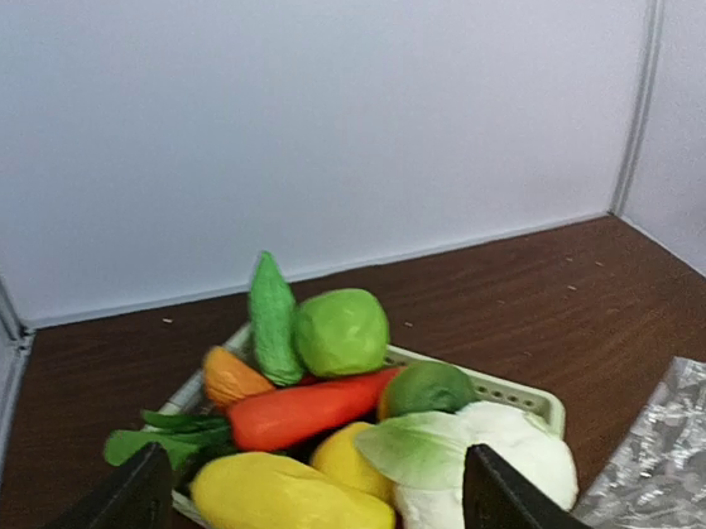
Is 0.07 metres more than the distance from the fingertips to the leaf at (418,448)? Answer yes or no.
no
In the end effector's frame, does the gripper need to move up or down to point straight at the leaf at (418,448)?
down
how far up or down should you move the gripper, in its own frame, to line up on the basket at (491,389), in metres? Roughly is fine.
down: 0.16 metres
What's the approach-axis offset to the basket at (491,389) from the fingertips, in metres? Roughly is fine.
0.19 metres
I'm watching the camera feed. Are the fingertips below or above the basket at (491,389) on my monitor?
below
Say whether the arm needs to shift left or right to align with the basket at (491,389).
right
